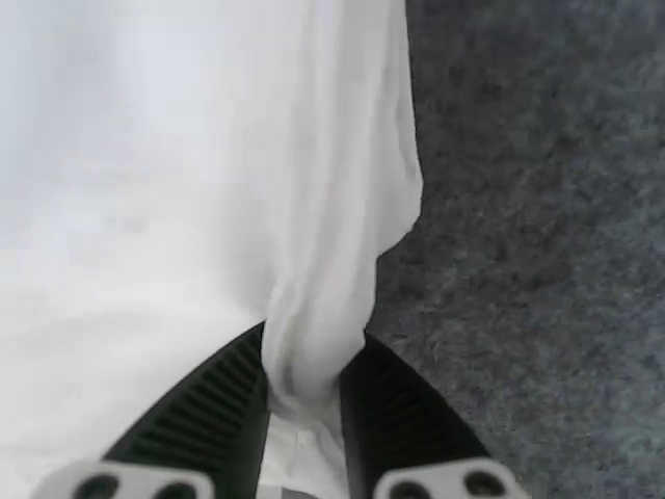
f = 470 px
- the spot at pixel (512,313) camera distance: 13.8 cm
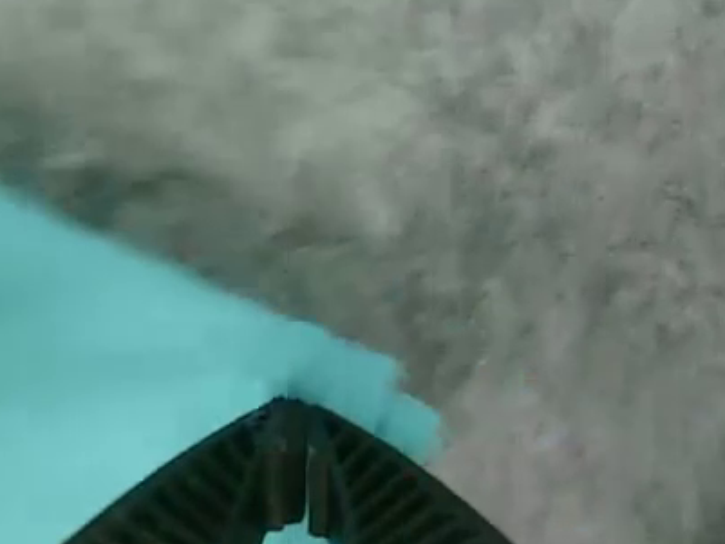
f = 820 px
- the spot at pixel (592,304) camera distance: 15.2 cm
